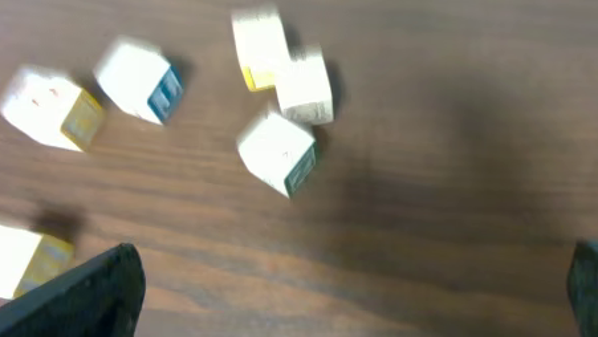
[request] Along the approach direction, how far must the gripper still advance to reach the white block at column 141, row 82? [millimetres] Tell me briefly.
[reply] 164 millimeters in the pointing direction.
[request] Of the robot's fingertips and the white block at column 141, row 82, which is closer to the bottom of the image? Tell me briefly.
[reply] The robot's fingertips are closer to the bottom edge than the white block at column 141, row 82.
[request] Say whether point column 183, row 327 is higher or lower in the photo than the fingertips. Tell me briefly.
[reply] Point column 183, row 327 is lower in the photo.
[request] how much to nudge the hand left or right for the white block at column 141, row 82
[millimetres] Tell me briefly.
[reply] Looks like 121 millimeters to the left.
